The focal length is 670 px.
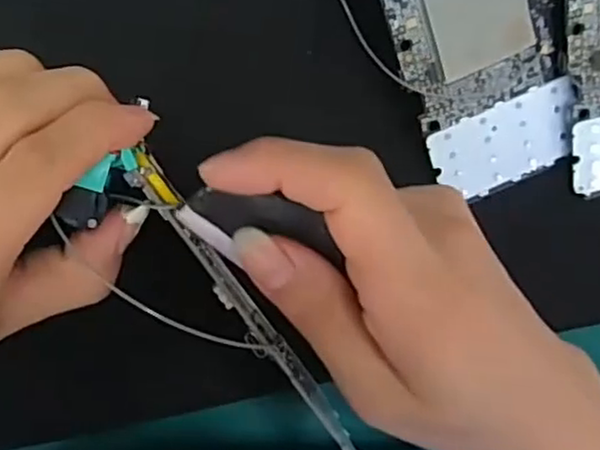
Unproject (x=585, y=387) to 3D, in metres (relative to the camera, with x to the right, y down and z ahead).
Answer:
(0.092, 0.052, 0.241)

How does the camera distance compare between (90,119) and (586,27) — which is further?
(586,27)

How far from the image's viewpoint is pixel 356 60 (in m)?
0.27

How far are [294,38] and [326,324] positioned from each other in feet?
0.42

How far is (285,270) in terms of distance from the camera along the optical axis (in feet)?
0.62

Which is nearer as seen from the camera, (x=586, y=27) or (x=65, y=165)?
(x=65, y=165)

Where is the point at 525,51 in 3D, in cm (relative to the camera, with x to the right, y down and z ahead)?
(8.7, -6.9, 26.9)

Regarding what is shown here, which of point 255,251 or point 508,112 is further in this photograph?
point 508,112

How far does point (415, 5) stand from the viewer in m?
0.25

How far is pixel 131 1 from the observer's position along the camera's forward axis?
25.2cm

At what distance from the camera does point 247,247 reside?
189 mm

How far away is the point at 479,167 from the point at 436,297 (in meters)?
0.12

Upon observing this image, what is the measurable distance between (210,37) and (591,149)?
6.47 inches

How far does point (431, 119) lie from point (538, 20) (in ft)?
0.18

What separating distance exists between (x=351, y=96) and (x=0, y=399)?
0.22m

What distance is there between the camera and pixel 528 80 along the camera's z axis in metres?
0.27

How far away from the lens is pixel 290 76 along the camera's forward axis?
0.27m

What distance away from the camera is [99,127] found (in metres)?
0.18

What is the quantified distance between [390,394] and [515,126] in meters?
0.14

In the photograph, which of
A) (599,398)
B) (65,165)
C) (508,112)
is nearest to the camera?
(65,165)

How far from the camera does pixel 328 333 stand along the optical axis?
19.3cm

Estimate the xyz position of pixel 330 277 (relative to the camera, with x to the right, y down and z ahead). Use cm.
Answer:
(0.8, 1.4, 19.0)

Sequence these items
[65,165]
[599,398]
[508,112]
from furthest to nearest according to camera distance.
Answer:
[508,112] > [599,398] > [65,165]
